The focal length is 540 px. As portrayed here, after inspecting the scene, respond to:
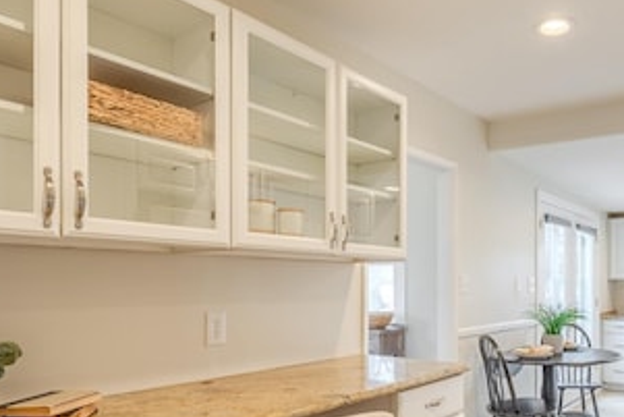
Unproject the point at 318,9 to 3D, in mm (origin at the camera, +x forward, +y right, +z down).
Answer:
(2504, 64, -834)

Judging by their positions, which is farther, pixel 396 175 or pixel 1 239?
pixel 396 175

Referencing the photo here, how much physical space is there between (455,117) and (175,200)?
2261 millimetres

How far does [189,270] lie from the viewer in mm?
2081

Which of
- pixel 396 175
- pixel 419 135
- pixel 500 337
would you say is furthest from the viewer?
pixel 500 337

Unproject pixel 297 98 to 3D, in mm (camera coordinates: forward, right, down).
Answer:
(2199, -26, -404)

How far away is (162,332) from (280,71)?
1.02 m

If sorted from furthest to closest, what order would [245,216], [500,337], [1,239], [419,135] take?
1. [500,337]
2. [419,135]
3. [245,216]
4. [1,239]

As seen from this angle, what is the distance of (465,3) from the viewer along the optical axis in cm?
230

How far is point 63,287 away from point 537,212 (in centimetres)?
379

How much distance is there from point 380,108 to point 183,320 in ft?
4.04

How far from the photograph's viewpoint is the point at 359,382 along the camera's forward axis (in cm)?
183

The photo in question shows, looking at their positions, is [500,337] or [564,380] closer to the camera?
[500,337]

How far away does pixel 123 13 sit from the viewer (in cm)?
180

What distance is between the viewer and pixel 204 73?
1894 mm

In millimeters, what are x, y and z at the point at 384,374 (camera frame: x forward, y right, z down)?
(1999, 282, 641)

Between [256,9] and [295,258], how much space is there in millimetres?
1007

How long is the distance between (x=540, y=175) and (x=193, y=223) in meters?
3.61

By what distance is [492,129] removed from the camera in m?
3.79

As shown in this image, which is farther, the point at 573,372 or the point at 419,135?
the point at 573,372

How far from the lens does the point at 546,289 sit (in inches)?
186

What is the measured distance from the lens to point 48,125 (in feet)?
4.93

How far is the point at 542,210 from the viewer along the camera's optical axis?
453 centimetres
